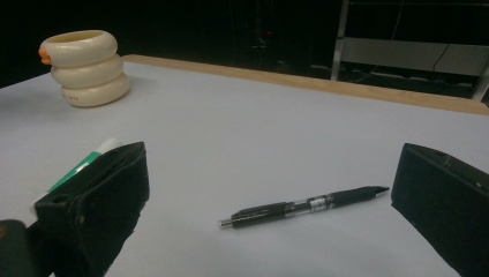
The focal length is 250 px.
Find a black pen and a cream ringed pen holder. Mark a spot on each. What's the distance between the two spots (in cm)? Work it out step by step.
Black pen: at (250, 216), depth ~ 20.0 cm
Cream ringed pen holder: at (83, 59), depth ~ 35.3 cm
Gap across the image ~ 29.1 cm
Depth gap = 35.3 - 20.0 = 15.3 cm
Total distance = sqrt(gap across the image**2 + depth gap**2) = sqrt(29.1**2 + 15.3**2) = 32.9 cm
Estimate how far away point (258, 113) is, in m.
0.350
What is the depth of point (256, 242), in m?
0.189
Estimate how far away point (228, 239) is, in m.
0.193
